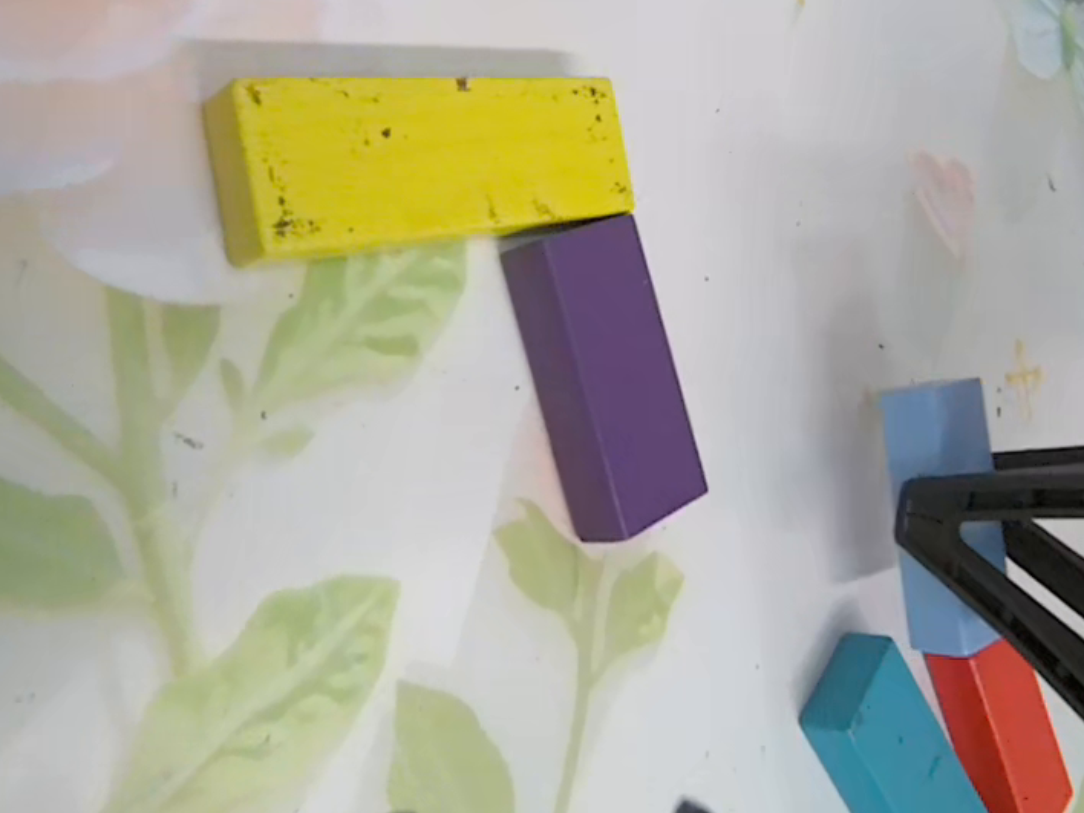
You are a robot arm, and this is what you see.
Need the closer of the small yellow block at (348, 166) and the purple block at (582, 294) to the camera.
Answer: the small yellow block
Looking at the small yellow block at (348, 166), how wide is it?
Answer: 1 inch
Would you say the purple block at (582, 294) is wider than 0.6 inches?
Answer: yes
